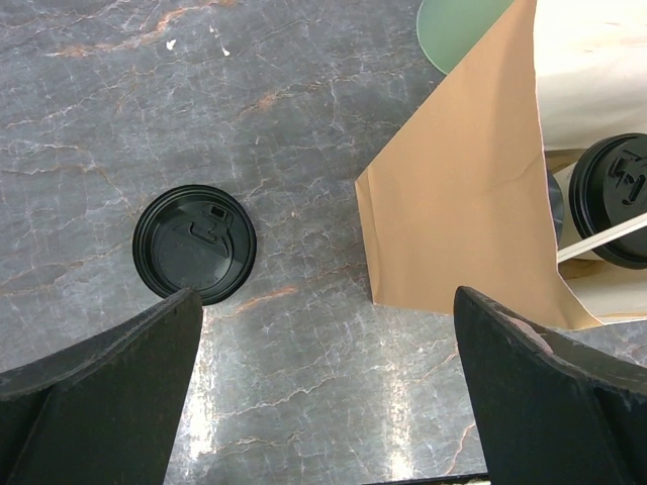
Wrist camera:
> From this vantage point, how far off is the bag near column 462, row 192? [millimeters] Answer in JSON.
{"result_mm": 192}
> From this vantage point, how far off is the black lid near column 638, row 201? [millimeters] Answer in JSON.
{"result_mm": 271}
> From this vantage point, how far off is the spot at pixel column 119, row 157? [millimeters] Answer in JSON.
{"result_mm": 368}
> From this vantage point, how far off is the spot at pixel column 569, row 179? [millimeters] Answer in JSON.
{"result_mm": 291}
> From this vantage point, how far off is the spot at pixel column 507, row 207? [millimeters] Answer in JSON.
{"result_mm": 157}
